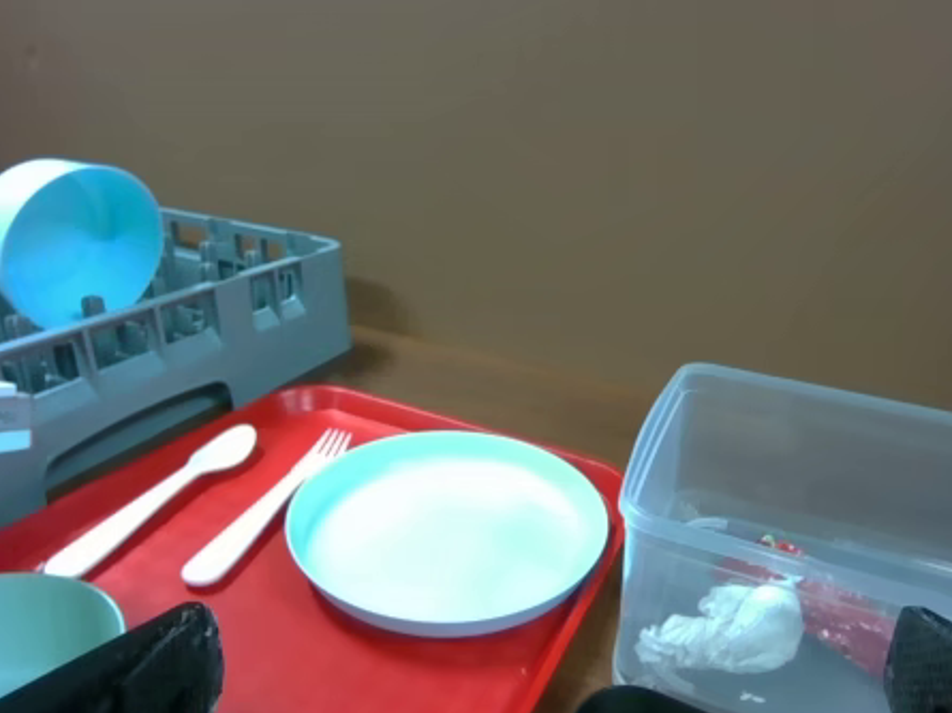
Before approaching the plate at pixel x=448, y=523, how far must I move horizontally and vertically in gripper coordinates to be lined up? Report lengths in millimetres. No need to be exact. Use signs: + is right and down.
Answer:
[-66, 181]
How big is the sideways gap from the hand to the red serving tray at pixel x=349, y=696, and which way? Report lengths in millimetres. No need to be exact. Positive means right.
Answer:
-91
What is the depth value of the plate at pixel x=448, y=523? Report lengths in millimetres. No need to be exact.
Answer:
420
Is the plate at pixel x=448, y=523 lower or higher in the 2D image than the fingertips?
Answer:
Higher
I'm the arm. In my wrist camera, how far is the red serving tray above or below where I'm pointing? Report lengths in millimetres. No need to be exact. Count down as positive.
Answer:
180
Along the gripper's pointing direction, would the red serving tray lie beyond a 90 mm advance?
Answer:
Yes
